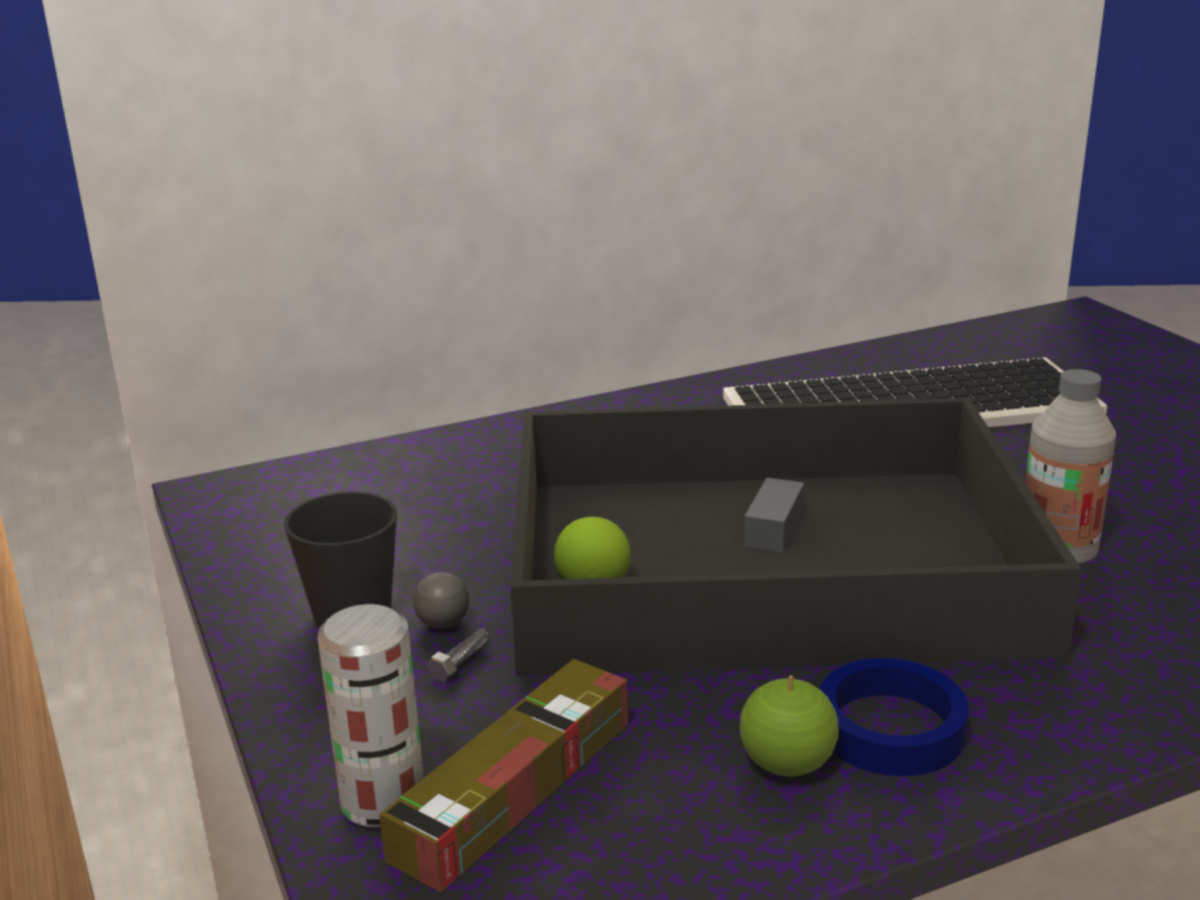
Out of the can at x=370, y=709 and the cup at x=344, y=563, closest to the camera is the can.
Between the bolt at x=456, y=656 and the box at x=502, y=774, the lens is nearest to the box.
Relative to the camera, the spot at pixel x=1110, y=216 sits at a depth of 426.1 centimetres.
A straight line from the can at x=370, y=709 to the cup at x=344, y=563 would be 21.7 centimetres long.
Of the spot at pixel x=42, y=440 and the spot at pixel x=373, y=642, the camera is closer to the spot at pixel x=373, y=642.
The distance between the lens and the spot at pixel x=659, y=622 is 96.9 centimetres.
